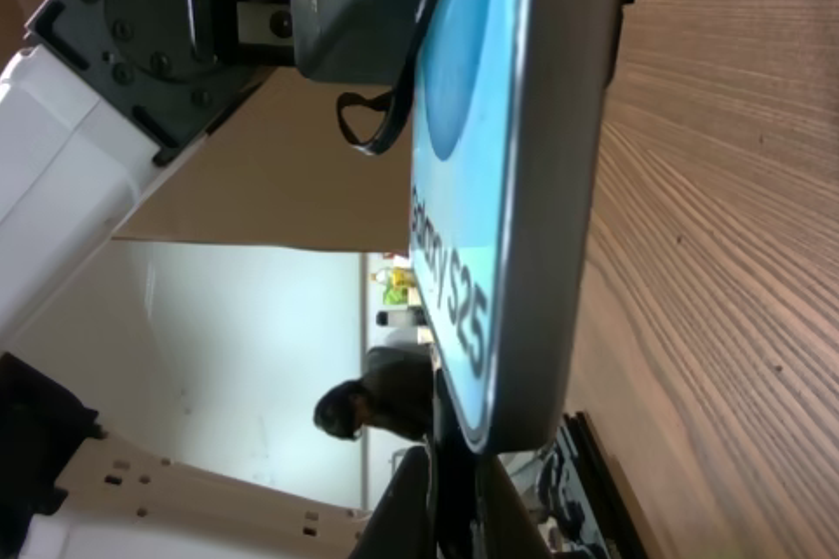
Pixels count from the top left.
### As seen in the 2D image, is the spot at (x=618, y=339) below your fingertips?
No.

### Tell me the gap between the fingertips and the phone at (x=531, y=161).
I estimate 0.068 meters.

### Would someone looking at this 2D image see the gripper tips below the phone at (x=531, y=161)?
Yes.

